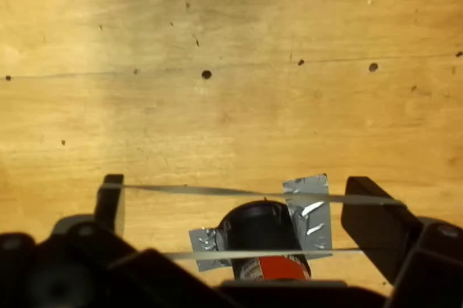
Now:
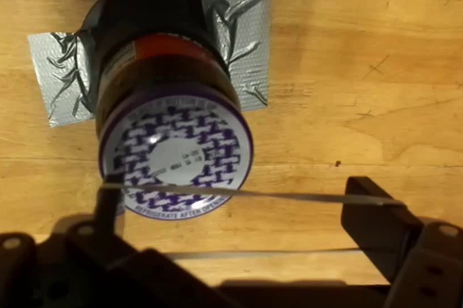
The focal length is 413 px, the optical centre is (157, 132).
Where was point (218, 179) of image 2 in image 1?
out of view
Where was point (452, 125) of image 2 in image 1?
out of view
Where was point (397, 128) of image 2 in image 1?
hidden
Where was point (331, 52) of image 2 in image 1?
hidden
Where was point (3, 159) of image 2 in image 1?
hidden
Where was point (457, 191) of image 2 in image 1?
out of view
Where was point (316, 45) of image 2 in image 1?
hidden
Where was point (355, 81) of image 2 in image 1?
hidden
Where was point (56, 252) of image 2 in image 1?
on the gripper
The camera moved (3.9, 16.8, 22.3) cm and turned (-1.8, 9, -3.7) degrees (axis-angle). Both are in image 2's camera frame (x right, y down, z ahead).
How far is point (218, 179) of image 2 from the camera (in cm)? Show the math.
Same point in image 1: out of view, so can't triangulate
Depth ≈ 18.1 cm
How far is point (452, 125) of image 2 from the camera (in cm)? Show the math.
Same point in image 1: out of view, so can't triangulate
Depth ≈ 34.0 cm
